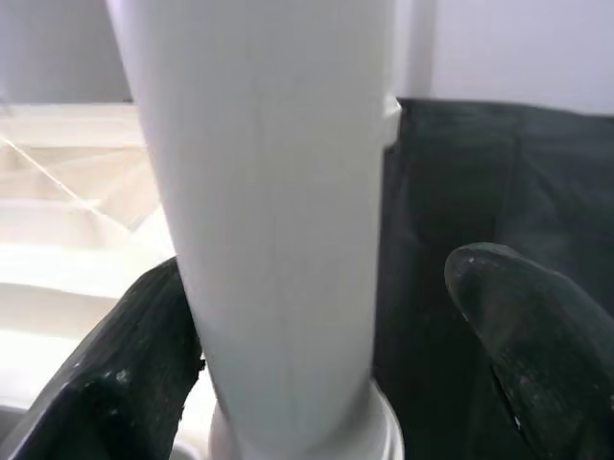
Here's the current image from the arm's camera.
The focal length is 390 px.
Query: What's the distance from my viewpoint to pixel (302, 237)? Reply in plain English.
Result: Roughly 5.5 cm from the viewpoint.
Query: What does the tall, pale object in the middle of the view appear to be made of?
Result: It appears to be made of smooth plastic.
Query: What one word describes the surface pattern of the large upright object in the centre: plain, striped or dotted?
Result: Plain
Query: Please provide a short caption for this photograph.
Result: White column between dark gripper fingers
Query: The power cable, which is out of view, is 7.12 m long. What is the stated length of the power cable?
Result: The stated length of the power cable is 7.12 m.
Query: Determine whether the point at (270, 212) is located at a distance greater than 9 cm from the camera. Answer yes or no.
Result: no
